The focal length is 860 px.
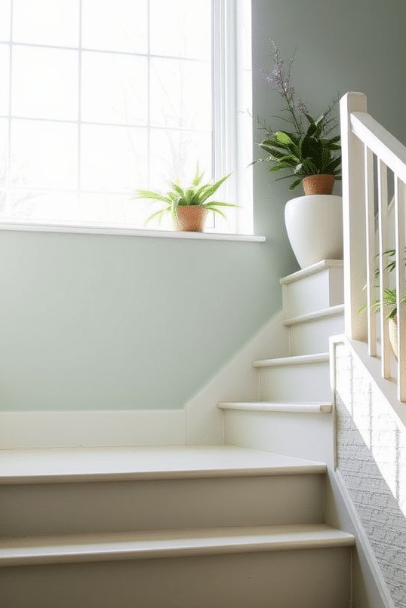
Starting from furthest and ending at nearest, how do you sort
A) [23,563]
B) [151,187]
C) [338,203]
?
[151,187], [338,203], [23,563]

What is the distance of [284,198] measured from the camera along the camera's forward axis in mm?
3805

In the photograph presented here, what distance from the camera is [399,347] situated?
2145 millimetres

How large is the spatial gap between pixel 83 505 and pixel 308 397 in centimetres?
89

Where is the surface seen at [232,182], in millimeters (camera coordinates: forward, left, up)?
(4064, -141, 576)

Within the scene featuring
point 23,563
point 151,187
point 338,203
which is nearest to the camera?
point 23,563

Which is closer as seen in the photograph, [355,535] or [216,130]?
[355,535]

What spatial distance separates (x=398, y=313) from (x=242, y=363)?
5.03ft

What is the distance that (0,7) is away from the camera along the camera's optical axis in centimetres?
395

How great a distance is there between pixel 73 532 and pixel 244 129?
2130 mm

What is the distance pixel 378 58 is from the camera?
3.96 meters

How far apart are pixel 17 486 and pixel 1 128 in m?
2.04

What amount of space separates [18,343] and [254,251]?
3.51 feet

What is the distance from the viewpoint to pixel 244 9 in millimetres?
3979

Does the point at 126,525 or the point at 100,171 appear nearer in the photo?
the point at 126,525

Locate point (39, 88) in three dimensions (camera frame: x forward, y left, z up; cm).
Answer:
(398, 75, 99)

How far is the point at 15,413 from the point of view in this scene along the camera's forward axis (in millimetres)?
3440

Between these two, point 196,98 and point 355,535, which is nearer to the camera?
point 355,535

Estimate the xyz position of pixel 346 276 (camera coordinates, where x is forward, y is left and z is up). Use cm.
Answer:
(251, -42, 8)

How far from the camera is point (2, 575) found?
2.15m

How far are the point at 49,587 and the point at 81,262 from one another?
1659 mm

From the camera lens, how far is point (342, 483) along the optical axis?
2.45 metres

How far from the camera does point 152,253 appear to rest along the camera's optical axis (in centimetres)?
365
